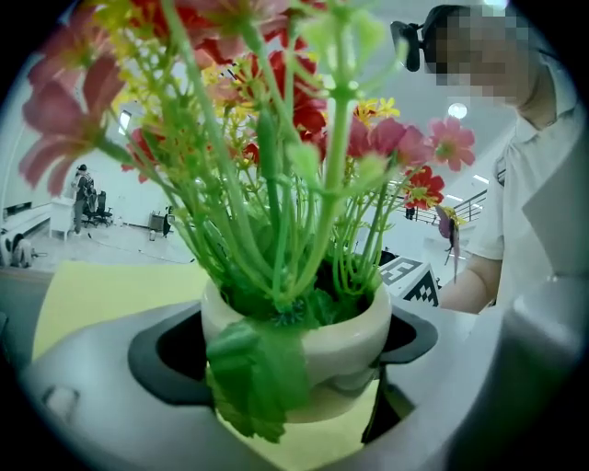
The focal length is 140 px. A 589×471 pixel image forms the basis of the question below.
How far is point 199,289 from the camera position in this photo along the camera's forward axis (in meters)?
0.500

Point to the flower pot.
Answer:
(345, 346)
